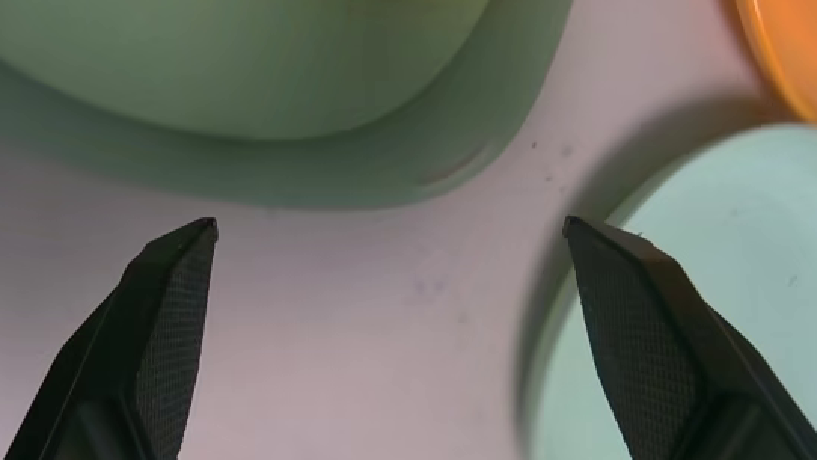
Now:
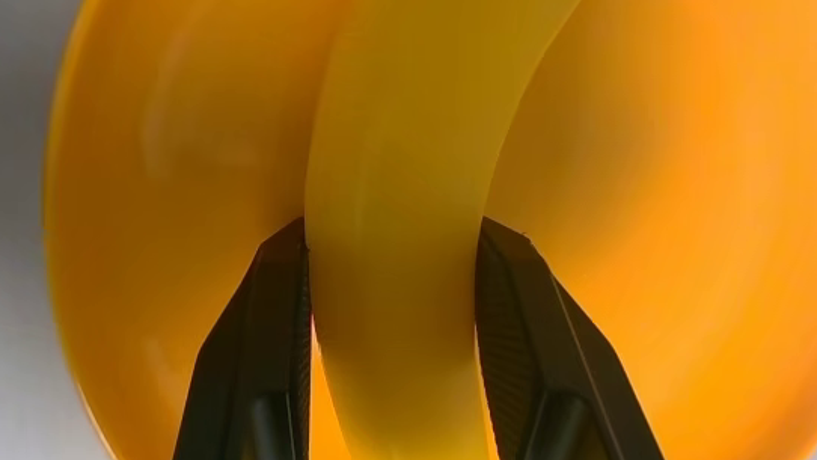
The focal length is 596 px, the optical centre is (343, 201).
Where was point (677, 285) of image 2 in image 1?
out of view
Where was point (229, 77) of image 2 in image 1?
out of view
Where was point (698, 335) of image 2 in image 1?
out of view
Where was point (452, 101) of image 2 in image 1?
out of view
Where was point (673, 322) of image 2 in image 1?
out of view
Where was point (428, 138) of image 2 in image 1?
out of view
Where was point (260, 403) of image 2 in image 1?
on the gripper
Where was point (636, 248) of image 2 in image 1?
out of view
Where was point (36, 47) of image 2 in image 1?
out of view
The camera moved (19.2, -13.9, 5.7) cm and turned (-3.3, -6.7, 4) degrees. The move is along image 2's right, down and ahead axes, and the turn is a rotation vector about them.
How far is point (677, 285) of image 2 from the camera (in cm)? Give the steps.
Match in image 1: out of view, so can't triangulate
Depth by eye ≈ 15.6 cm
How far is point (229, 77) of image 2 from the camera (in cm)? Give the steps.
Match in image 1: out of view, so can't triangulate
Depth by eye ≈ 11.3 cm
